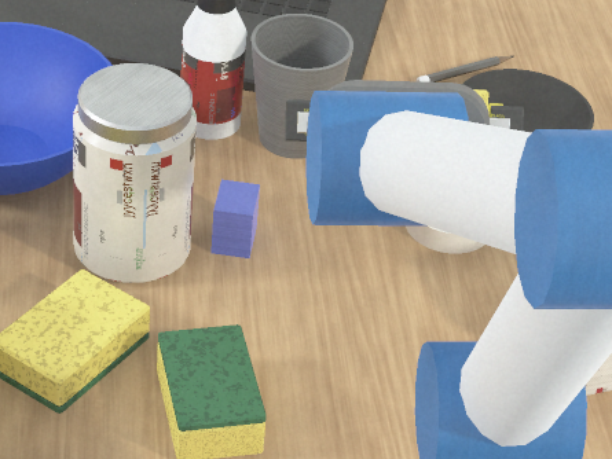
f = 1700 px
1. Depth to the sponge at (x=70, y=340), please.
110.9 cm
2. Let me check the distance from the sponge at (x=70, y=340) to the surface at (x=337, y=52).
34.4 cm
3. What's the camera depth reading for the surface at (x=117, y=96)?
113.5 cm
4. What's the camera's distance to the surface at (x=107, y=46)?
140.5 cm
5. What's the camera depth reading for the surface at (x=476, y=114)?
96.6 cm
